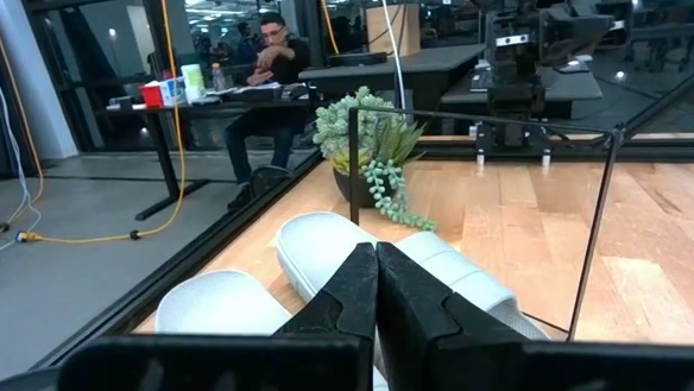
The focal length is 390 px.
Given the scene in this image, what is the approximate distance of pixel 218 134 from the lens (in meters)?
4.080

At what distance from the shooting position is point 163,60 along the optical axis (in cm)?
304.0

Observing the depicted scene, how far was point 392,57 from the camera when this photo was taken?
1.215m

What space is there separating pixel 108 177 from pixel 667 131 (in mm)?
4867

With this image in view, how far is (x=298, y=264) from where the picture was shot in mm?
318

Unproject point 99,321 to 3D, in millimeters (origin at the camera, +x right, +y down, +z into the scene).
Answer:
(-252, 128, 383)

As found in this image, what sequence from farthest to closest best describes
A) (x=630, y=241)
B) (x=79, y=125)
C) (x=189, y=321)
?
1. (x=79, y=125)
2. (x=630, y=241)
3. (x=189, y=321)

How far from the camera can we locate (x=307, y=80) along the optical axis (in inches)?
48.90

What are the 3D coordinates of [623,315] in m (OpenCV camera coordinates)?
(0.239, 0.104, 0.335)

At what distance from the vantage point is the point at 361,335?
0.058 m

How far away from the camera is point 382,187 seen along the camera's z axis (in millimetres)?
544

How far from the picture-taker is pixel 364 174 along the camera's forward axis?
55.5 cm

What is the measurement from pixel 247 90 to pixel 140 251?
135.7 cm

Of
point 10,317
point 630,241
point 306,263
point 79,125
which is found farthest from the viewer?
point 79,125

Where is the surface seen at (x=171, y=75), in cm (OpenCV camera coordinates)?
(-118.8, -81.2, 256.2)

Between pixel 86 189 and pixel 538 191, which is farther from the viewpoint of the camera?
pixel 86 189

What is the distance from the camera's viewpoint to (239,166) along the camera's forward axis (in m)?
2.976

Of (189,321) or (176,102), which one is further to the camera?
(176,102)

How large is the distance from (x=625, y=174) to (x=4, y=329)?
9.084ft

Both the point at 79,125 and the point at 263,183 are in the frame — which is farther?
the point at 79,125

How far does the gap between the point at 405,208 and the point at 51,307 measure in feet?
8.060

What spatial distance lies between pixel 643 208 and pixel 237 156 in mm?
2666

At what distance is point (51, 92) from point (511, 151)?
18.909ft
